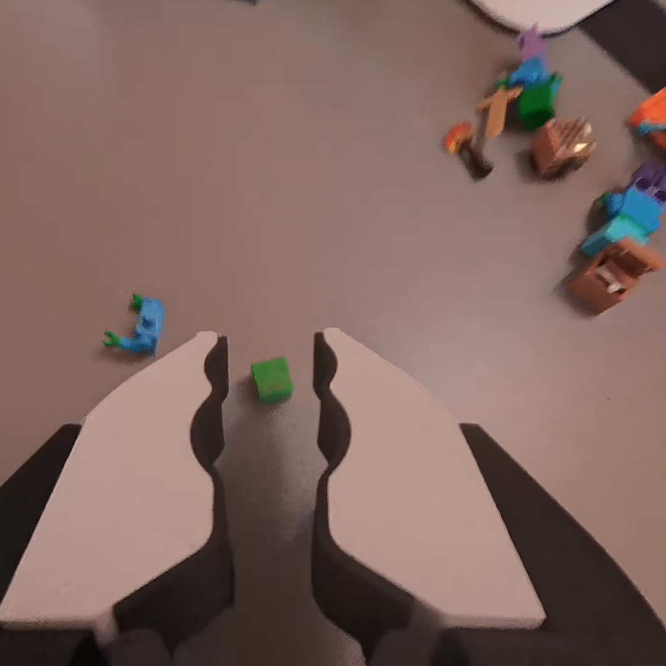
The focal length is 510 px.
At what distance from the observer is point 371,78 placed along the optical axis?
0.239 metres

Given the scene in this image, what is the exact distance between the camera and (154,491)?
0.075m

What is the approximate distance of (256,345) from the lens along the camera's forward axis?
183mm

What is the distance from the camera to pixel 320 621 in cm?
15.2

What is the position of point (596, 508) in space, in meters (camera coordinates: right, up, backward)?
(0.087, -0.062, -0.182)

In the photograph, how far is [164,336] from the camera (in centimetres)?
17.8

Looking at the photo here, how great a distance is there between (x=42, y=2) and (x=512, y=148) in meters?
0.219

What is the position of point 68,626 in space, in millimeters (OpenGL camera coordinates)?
(-33, -36, -55)

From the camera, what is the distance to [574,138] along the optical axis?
0.221m

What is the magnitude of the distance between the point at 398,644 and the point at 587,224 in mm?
209

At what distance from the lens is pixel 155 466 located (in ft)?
0.263

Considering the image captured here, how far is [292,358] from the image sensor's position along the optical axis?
18.3 centimetres

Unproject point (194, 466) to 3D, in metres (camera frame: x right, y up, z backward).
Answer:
(-0.024, -0.023, -0.081)

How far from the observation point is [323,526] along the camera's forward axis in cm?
7.3
